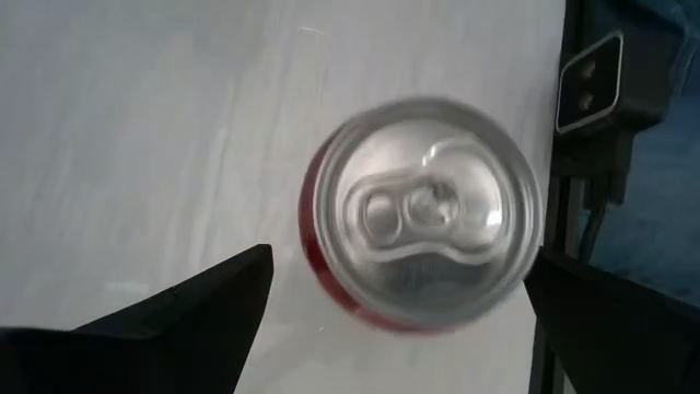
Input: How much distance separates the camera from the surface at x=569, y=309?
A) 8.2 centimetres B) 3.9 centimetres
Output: A
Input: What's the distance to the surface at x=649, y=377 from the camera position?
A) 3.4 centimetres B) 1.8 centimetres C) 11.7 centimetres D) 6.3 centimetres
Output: D
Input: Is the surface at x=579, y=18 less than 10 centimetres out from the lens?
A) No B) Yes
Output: A
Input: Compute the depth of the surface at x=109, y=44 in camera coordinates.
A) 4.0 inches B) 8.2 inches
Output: B
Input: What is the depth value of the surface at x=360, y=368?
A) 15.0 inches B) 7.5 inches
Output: B
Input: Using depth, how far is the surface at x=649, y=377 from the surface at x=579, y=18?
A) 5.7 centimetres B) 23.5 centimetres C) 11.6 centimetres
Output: B
